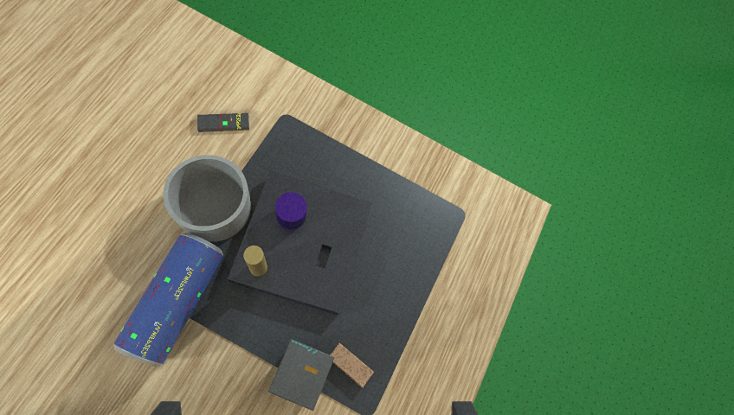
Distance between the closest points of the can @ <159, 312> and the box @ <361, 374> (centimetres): 15.4 cm
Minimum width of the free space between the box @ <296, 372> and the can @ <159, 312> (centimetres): 11.1 cm
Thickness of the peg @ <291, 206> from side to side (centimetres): 3.5 cm
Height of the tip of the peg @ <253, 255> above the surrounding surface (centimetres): 6.6 cm
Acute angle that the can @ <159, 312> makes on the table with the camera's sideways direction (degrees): 67 deg
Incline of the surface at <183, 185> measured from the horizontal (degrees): 87 deg
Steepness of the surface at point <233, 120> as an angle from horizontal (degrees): 0 deg
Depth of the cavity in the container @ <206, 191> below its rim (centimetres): 5.0 cm
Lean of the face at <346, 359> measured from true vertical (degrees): 90 deg
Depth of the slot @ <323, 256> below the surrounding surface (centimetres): 1.4 cm
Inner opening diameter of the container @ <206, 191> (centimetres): 8.0 cm
